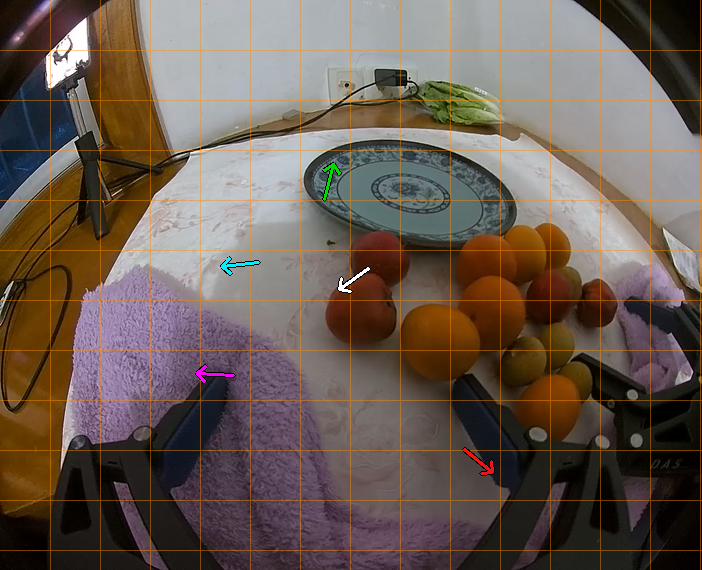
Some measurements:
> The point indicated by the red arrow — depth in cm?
6.4 cm
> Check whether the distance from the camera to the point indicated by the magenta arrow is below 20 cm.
yes
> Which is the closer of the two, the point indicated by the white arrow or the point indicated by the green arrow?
the point indicated by the white arrow
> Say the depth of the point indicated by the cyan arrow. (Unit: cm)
16.5 cm
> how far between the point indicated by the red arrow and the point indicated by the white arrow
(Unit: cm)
9.5 cm
